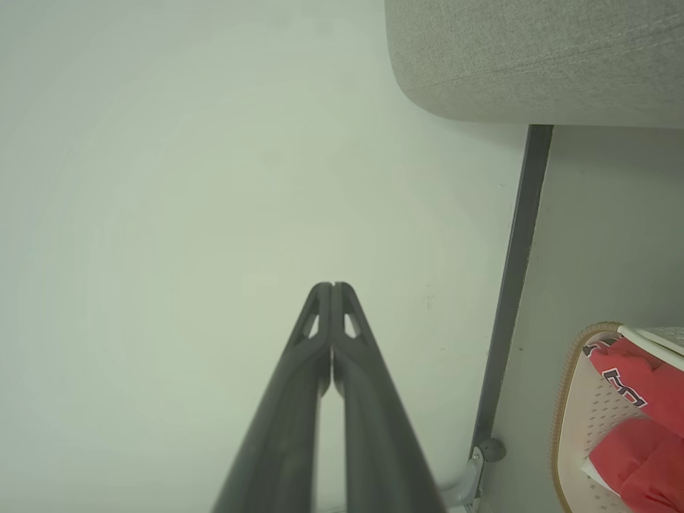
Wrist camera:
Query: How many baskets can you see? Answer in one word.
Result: One
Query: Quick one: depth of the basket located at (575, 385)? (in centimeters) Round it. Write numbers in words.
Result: forty-three centimetres
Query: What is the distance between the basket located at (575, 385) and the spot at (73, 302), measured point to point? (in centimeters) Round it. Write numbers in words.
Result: seventy-seven centimetres
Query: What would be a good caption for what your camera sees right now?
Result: A closed gripper hovers over a bare pale surface, with a basket of red cloth off to the right.
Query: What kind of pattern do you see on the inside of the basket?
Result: Rows of small holes
